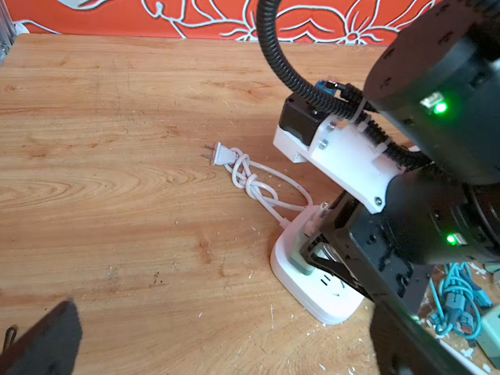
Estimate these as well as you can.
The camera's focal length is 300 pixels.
Which way does the rounded square power strip travel if it's shoved inward, toward the photo's middle, left or right? Answer: left
Would the right arm have the shorter reach to the rounded square power strip, if arms stood at the photo's left and right edges? Answer: yes
